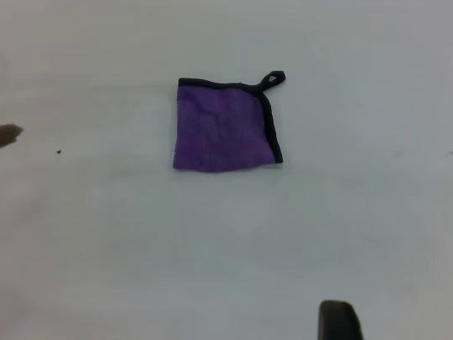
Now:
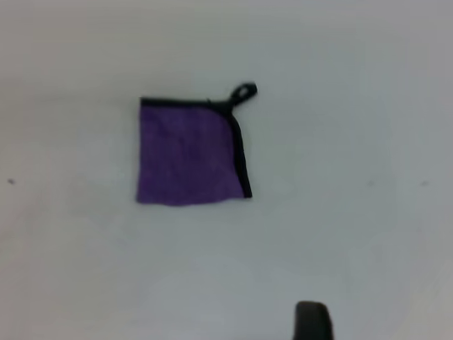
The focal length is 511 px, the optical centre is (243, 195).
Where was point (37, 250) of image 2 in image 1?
[79, 210]
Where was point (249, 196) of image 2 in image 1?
[280, 161]
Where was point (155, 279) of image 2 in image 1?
[190, 236]
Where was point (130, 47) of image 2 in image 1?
[170, 47]
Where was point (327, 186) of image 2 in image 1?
[357, 155]
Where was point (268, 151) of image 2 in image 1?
[297, 126]
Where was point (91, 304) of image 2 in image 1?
[128, 257]
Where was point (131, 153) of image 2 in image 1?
[169, 129]
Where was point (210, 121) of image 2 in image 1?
[242, 100]
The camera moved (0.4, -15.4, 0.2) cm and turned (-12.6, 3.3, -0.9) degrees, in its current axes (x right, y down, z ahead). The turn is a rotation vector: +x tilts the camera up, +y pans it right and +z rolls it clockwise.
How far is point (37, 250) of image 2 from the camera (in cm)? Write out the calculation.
Match in image 1: (79, 210)
Lens distortion: small
Without the rotation = (79, 210) rotated by (12.6, -3.3, 0.9) degrees = (43, 93)
Parallax in y = 93 - 250 = -157 px
Pixels from centre = 93 - 195 = -102 px
Depth = (focal length × move down - pixels from centre × move ahead) / parallax = (511 × (-15.4) - (-102) × 0.2) / (-157) = (-7869.4 - (-20.4)) / (-157) = -7849 / (-157) = 50.0 cm
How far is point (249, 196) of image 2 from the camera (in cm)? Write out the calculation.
Match in image 1: (280, 161)
Lens distortion: small
Without the rotation = (280, 161) rotated by (12.6, -3.3, 0.9) degrees = (253, 45)
Parallax in y = 45 - 196 = -151 px
Pixels from centre = 45 - 195 = -150 px
Depth = (focal length × move down - pixels from centre × move ahead) / parallax = (511 × (-15.4) - (-150) × 0.2) / (-151) = (-7869.4 - (-30)) / (-151) = -7839.4 / (-151) = 51.9 cm
